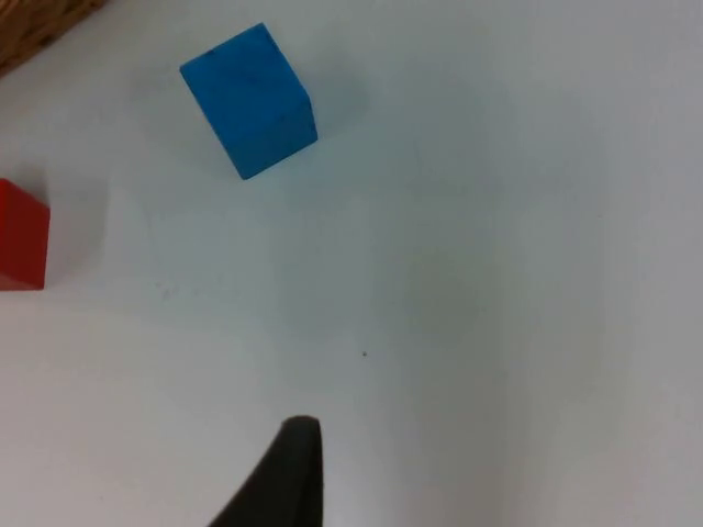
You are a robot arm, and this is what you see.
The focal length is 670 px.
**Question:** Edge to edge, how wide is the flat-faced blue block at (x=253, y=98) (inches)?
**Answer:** 1.9 inches

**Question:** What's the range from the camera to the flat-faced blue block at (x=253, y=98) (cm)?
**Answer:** 33.9 centimetres

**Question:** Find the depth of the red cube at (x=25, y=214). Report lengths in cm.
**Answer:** 35.2 centimetres

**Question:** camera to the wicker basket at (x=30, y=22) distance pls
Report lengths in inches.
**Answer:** 14.5 inches

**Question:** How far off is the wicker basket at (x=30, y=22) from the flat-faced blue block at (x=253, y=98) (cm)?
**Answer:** 13.7 centimetres

